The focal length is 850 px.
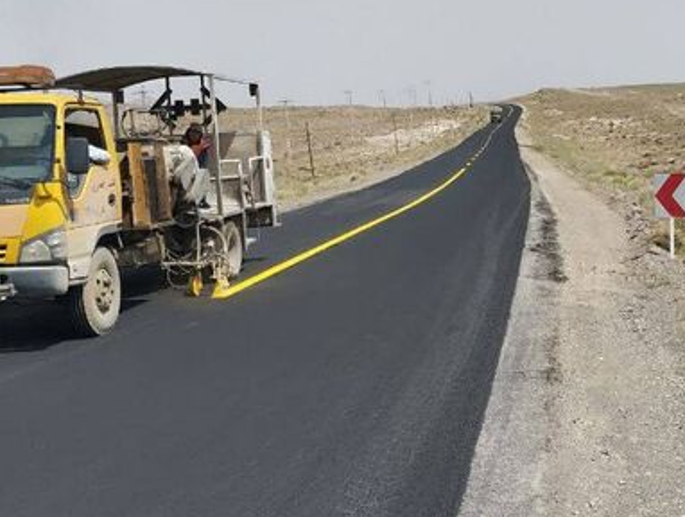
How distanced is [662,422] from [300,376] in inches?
126

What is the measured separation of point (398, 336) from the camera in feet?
30.2

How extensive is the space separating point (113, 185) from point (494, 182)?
72.1 ft

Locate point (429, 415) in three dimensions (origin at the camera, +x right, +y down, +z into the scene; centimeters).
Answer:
(69, 122, 667)

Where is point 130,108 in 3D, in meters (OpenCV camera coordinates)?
(-2.90, -2.08, 12.18)

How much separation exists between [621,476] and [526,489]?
68cm

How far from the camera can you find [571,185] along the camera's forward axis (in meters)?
29.2

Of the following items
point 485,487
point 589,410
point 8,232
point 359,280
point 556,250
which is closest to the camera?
point 485,487

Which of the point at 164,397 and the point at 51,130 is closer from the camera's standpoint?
the point at 164,397

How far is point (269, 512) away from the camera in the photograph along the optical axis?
200 inches

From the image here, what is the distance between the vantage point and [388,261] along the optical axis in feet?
46.7

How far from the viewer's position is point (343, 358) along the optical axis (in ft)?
27.7

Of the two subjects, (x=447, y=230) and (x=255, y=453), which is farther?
(x=447, y=230)

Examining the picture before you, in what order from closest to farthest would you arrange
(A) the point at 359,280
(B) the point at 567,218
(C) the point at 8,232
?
(C) the point at 8,232, (A) the point at 359,280, (B) the point at 567,218

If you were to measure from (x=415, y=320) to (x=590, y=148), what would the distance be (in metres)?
52.7

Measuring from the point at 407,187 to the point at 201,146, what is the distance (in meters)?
18.0

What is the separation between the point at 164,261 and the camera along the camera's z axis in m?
11.8

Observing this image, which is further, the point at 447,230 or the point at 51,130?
the point at 447,230

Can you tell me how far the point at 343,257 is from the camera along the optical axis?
1487cm

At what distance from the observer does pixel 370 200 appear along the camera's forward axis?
86.0 ft

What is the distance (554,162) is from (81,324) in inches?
1379

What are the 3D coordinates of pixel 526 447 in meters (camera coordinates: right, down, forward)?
(1.30, 1.33, 5.93)

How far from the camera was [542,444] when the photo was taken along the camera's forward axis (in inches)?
236
